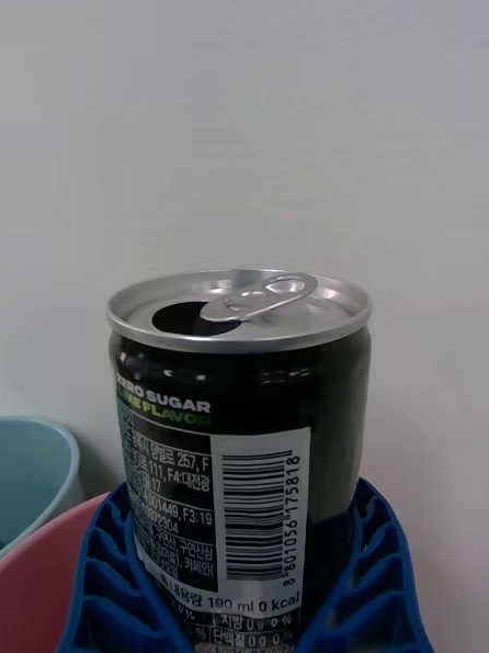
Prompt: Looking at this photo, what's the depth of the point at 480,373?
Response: Roughly 17.9 centimeters.

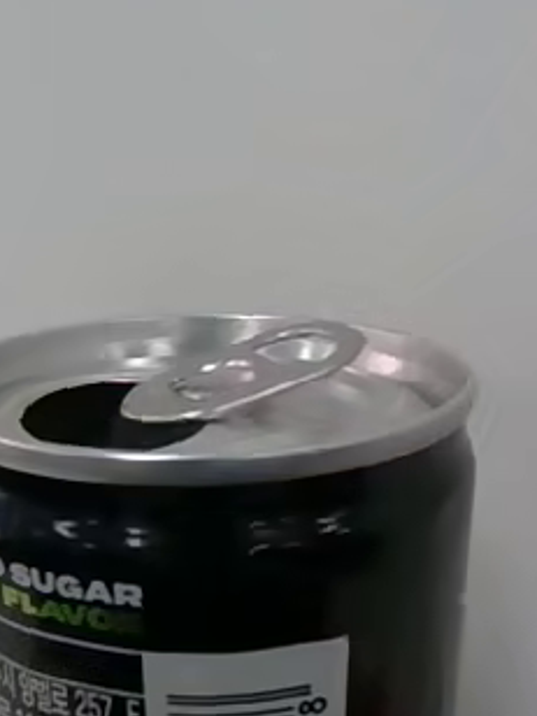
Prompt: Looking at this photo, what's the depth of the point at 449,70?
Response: Roughly 14.3 centimeters.

